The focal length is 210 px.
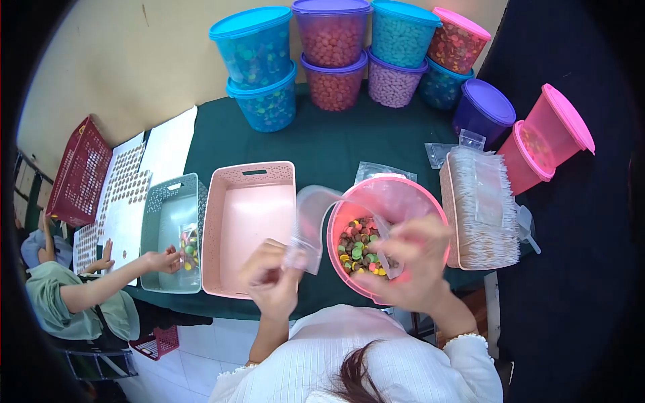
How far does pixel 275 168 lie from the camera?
0.509m

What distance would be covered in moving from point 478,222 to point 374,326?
33.2cm

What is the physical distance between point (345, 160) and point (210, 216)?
0.394m

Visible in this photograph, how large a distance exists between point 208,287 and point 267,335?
0.821 ft

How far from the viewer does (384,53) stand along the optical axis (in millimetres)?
485

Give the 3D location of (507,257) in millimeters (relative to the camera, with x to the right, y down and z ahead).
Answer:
(449, 156, 349)

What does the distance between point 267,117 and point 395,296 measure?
564 millimetres

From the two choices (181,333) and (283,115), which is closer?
(283,115)

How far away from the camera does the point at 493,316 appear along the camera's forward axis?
610mm

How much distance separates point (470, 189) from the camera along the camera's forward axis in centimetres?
41.7

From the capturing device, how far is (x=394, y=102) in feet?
2.081

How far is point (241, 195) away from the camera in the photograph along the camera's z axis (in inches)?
21.22

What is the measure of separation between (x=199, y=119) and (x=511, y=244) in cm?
112.8

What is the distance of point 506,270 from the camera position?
605 mm

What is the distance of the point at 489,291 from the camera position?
66.9cm

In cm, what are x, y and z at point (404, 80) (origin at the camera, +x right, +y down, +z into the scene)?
(24.0, -35.8, 53.9)

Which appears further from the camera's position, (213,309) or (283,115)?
(283,115)

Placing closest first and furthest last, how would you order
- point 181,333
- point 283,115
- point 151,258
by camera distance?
1. point 151,258
2. point 283,115
3. point 181,333

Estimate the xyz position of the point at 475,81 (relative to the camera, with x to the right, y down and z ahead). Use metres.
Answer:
(0.482, -0.371, 0.466)

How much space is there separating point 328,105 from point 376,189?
323 mm

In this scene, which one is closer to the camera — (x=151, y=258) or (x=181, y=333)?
(x=151, y=258)

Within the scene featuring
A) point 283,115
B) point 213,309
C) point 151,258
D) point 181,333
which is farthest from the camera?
point 181,333

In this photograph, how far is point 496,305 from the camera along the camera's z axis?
2.002 feet
